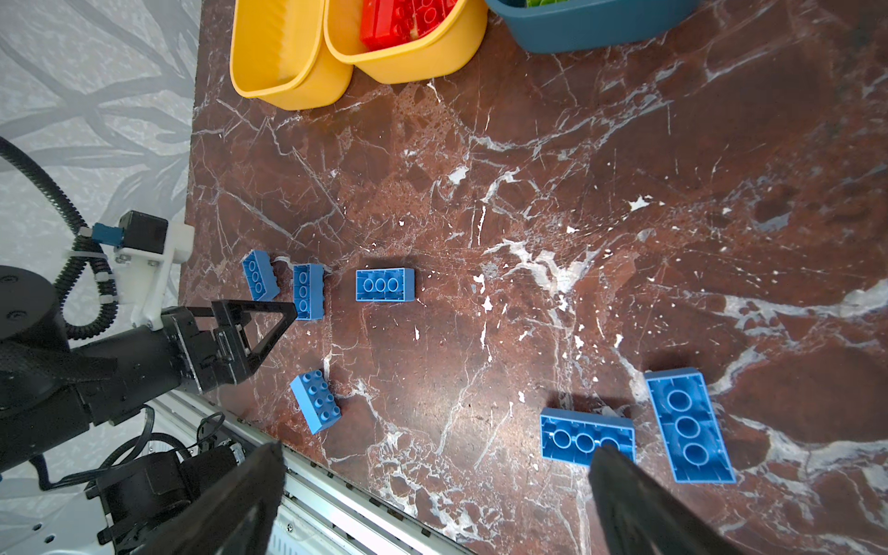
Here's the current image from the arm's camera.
1. Is nudging the blue brick at (x=575, y=432) to the left in the camera frame the way to close the gap between it and the gripper?
yes
2. Which way should the camera pan to bring the blue lego at (x=682, y=407) to the middle of the frame: left or right?
right
